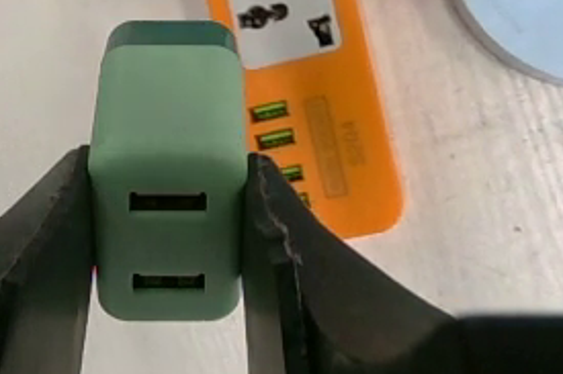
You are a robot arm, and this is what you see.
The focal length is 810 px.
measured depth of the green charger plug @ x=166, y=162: 13 cm
